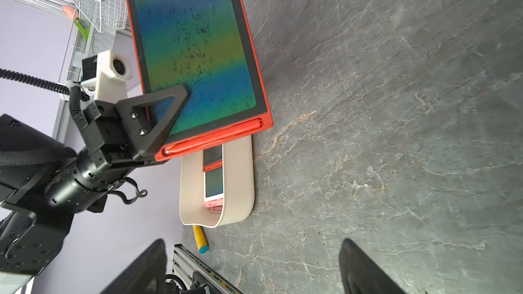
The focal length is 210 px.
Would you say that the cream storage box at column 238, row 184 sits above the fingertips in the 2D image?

Yes.

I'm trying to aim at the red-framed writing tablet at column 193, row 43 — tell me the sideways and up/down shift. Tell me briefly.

Approximately 65 millimetres left and 68 millimetres up.

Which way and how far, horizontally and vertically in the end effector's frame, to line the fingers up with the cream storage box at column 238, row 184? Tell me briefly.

Move 27 millimetres left and 169 millimetres down.

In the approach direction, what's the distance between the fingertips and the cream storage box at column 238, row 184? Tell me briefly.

The cream storage box at column 238, row 184: 252 millimetres.

